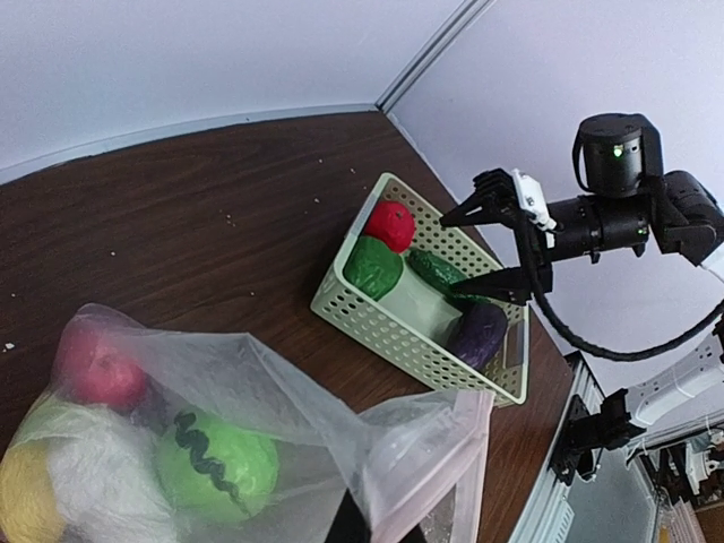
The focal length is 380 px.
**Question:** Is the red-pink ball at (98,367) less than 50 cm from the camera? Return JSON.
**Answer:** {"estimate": true}

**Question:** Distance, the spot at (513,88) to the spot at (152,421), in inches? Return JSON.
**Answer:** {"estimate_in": 29.6}

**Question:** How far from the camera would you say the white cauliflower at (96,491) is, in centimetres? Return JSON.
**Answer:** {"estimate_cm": 18.5}

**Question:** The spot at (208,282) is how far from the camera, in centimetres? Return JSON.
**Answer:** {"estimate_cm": 36.9}

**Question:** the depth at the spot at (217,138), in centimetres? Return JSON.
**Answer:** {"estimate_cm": 46.4}

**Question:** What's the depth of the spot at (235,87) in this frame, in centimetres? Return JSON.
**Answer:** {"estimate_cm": 46.7}

